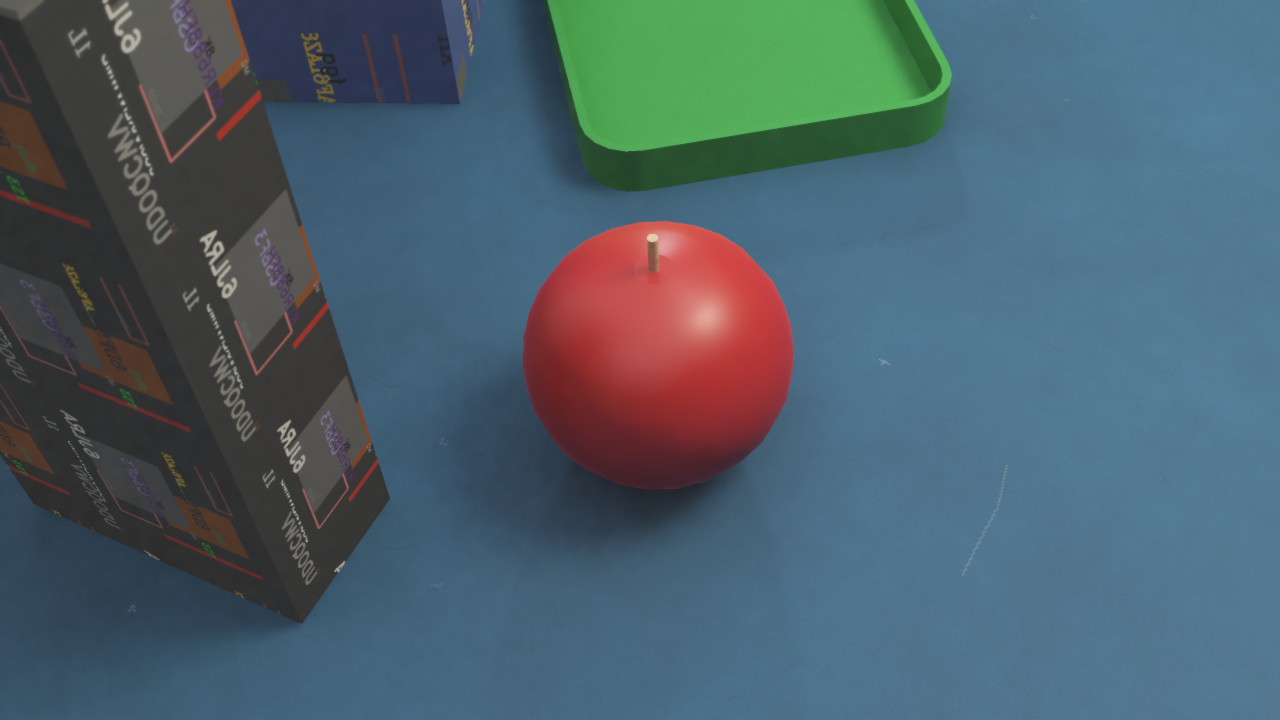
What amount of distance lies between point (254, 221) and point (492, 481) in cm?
11.5

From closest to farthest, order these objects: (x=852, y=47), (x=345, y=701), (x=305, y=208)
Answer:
(x=345, y=701), (x=305, y=208), (x=852, y=47)

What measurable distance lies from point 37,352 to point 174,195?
2.58 inches

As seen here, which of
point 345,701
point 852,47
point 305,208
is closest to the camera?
point 345,701

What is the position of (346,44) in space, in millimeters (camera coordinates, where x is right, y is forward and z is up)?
(-92, 432, 99)

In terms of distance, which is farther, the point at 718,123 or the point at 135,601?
the point at 718,123

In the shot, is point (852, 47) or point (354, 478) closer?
point (354, 478)

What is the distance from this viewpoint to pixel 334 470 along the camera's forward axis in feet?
1.044

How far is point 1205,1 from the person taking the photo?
1.532 feet

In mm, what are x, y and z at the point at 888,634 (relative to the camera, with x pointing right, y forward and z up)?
(58, 320, -64)

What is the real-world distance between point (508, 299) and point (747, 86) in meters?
0.113

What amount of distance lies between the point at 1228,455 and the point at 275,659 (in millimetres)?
240

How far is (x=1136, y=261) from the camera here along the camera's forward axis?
392 millimetres

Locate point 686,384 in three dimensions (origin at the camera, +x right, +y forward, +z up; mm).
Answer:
(10, 306, -5)

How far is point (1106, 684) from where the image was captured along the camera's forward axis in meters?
0.310

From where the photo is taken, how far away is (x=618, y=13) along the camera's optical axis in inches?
18.53

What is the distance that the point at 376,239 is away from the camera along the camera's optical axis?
1.345 ft

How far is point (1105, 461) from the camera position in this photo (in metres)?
0.349

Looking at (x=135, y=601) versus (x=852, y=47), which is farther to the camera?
(x=852, y=47)

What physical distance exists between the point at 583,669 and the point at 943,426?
4.49 inches

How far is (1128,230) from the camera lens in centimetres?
40.0

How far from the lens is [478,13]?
473 millimetres

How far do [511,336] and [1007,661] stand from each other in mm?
157
